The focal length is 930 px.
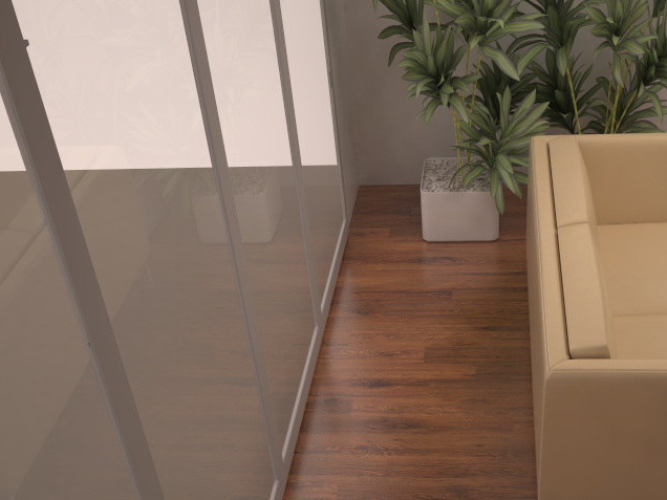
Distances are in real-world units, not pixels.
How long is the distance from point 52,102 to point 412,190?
4036 millimetres

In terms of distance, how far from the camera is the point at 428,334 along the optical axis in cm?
445

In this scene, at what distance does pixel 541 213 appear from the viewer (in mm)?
3740

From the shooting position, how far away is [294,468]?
375cm

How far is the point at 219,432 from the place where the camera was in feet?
9.22

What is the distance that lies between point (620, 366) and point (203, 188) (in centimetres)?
139

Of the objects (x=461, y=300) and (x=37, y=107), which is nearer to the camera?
(x=37, y=107)

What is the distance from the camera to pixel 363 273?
4.98 m

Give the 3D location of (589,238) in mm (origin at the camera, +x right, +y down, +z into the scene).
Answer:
(964, -44, 3466)

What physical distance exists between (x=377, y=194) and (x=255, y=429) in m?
2.75

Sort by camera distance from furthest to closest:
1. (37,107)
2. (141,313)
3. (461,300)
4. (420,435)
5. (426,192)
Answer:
(426,192) > (461,300) > (420,435) > (141,313) > (37,107)

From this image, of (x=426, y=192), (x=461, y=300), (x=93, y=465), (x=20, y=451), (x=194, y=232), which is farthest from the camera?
(x=426, y=192)

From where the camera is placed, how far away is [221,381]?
2.85m

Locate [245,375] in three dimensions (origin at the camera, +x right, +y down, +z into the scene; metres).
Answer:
(-0.30, 0.43, 3.12)

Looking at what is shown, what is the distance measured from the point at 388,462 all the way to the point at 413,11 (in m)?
2.36

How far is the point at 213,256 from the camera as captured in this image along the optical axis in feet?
9.19

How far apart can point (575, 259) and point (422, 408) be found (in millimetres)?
1033

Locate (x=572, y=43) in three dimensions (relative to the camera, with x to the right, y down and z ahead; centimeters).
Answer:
(120, -103, 475)

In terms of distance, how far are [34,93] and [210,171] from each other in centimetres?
107

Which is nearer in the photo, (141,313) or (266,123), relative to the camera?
(141,313)

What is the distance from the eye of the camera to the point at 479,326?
4.46m

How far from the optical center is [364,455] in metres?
3.77
